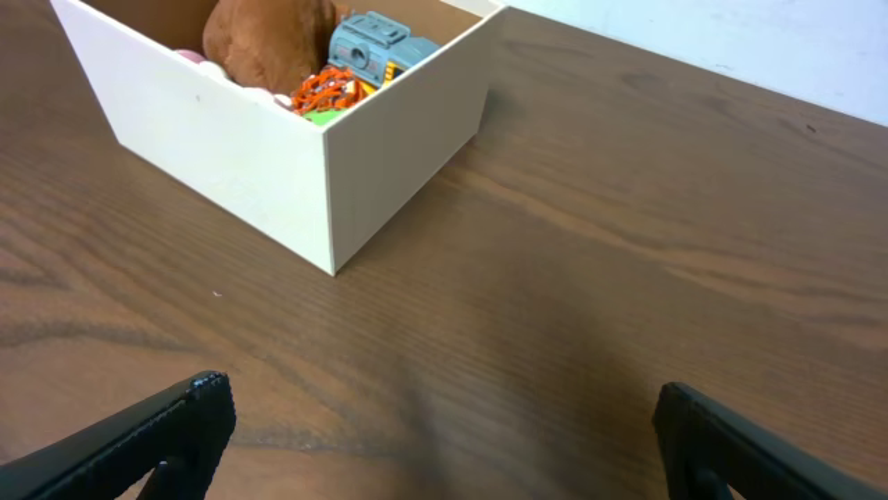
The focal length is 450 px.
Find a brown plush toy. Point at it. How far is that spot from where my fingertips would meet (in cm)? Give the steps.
Where the fingertips would meet: pixel (439, 413), depth: about 9.5 cm
Brown plush toy: pixel (267, 35), depth: about 29.1 cm
Forward = object depth - fingertip depth = 29.1 - 9.5 = 19.6 cm
Right of the fingertips: about -11.2 cm
Down from the fingertips: about -17.3 cm
Distance = sqrt(forward^2 + right^2 + down^2) = sqrt(19.6^2 + (-11.2)^2 + (-17.3)^2) = 28.4 cm
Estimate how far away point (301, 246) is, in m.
0.259
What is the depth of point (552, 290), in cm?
27.9
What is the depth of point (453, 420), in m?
0.219
